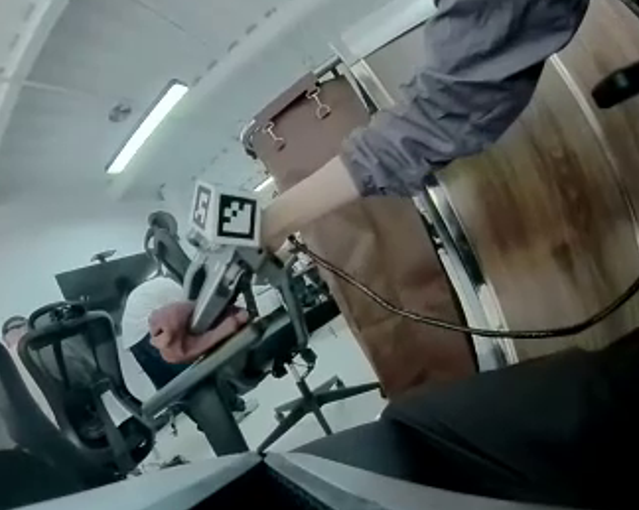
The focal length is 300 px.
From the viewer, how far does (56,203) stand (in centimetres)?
248.4

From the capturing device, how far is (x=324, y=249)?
71.8cm

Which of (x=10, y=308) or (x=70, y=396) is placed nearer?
(x=70, y=396)

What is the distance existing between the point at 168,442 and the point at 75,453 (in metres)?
2.068

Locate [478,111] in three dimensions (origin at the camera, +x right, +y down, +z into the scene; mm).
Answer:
(200, -183, 357)

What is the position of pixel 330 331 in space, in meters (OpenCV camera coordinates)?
(0.110, 0.696, 2.674)

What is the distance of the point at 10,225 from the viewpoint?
192.4 cm

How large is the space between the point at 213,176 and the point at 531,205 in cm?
506.1

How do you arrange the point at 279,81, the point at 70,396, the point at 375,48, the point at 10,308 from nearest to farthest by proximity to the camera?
the point at 375,48, the point at 70,396, the point at 10,308, the point at 279,81

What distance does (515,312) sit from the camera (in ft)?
1.842

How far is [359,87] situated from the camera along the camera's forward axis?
2.031 ft

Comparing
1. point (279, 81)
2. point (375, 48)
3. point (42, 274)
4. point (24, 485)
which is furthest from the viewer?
point (279, 81)

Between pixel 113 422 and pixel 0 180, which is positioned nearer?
pixel 113 422

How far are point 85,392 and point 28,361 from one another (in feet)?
0.935

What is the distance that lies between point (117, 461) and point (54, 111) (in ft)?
9.085

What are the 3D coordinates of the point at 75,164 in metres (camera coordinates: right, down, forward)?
(-2.539, -1.105, 2.561)

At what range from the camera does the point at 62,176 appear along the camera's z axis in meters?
2.528

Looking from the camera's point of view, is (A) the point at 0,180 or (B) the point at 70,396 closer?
(B) the point at 70,396

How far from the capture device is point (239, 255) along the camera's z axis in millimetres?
356

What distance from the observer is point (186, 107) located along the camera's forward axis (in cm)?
299.0

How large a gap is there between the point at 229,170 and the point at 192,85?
91.90 inches

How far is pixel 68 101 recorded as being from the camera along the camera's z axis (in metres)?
1.905

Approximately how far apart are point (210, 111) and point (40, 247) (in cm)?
241.5
